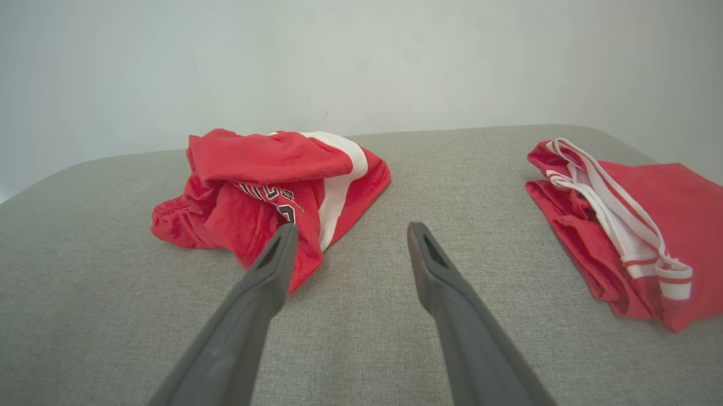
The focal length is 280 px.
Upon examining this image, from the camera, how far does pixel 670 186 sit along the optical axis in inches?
9.14

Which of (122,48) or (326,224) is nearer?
(326,224)

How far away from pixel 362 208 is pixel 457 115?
0.441 m

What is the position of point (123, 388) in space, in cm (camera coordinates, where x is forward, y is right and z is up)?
(17.6, -15.9, -11.0)

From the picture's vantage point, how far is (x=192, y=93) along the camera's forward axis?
0.615 meters

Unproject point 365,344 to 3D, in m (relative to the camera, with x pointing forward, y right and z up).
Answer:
(0.183, 0.002, -0.080)

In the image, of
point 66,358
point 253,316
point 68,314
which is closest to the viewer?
point 253,316

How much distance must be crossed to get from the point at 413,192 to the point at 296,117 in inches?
17.54

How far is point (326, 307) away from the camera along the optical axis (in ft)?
0.669

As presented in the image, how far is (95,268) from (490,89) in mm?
677

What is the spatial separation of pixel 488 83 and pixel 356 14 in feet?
0.952

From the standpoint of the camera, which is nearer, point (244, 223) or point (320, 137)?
point (244, 223)

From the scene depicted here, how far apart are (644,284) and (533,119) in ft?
1.691

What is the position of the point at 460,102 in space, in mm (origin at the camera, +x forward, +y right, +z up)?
(578, 205, 256)

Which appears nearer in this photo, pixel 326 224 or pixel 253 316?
pixel 253 316

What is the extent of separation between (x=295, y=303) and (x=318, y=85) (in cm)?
51.8

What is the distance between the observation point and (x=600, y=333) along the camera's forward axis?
17.2cm

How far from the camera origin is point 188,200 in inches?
8.60

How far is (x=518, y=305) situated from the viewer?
0.190 metres

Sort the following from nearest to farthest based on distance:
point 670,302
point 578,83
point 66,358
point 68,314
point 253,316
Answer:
point 253,316 < point 670,302 < point 66,358 < point 68,314 < point 578,83

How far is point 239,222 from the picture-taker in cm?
19.6

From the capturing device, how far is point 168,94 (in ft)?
2.035

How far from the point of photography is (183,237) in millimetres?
250
